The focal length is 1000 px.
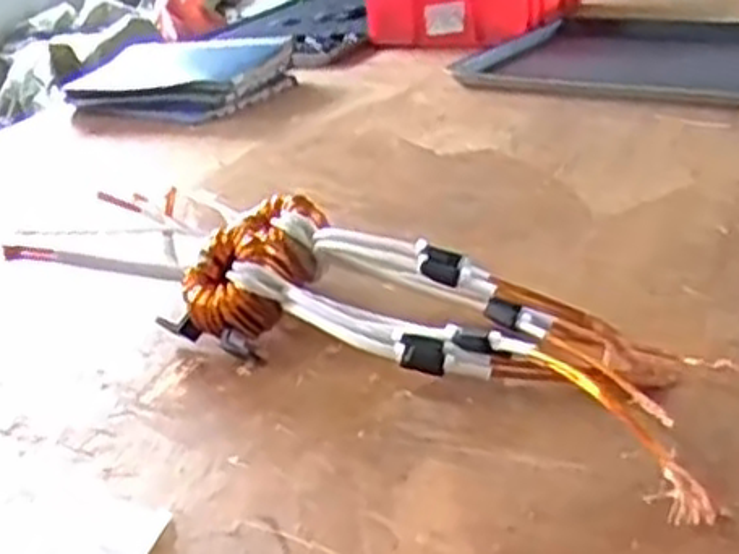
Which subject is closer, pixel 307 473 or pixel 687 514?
pixel 687 514

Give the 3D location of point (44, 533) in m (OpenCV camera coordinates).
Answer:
(-0.198, 0.157, 0.605)

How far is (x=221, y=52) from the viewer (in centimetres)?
158.4

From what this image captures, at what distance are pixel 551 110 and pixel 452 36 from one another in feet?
1.39

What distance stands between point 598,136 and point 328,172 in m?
0.31

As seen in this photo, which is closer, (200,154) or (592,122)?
(592,122)

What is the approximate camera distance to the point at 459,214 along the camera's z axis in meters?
0.98

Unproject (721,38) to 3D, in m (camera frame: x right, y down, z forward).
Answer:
(0.514, -0.349, 1.479)

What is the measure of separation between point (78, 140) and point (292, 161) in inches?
14.79

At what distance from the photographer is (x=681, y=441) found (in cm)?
61.5

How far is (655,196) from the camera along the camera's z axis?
97.4 centimetres

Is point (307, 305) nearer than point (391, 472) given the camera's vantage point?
No

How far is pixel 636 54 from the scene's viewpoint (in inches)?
56.49

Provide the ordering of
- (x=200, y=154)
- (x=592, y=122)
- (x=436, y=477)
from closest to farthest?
(x=436, y=477)
(x=592, y=122)
(x=200, y=154)

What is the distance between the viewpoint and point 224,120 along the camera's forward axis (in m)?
1.42

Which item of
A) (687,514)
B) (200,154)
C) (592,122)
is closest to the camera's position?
(687,514)

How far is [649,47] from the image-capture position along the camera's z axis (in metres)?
1.48

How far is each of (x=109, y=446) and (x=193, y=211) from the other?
37.8 centimetres

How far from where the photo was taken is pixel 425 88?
4.590 ft

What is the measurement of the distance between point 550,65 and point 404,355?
0.82 metres

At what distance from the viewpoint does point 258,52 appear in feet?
5.06

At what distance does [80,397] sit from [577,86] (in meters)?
0.81

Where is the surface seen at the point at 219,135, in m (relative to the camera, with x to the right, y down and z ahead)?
(-0.208, -0.197, 1.381)
